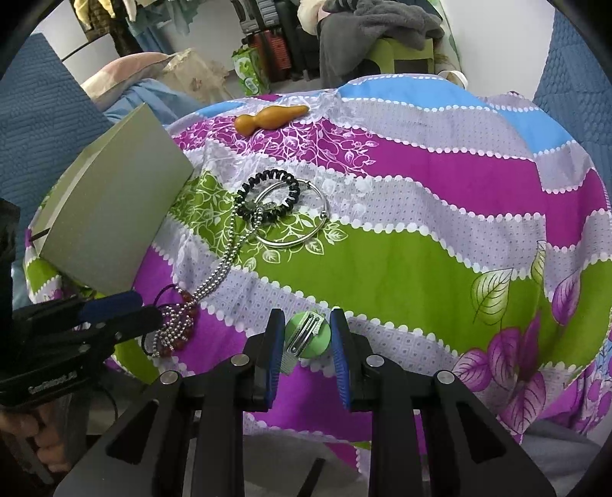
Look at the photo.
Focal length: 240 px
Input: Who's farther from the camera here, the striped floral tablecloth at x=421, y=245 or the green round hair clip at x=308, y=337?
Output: striped floral tablecloth
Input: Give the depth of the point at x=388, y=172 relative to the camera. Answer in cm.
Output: 18.2
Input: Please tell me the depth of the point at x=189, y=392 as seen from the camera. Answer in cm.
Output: 6.4
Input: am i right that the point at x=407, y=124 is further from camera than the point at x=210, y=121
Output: no
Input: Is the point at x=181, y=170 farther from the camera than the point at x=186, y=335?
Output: yes
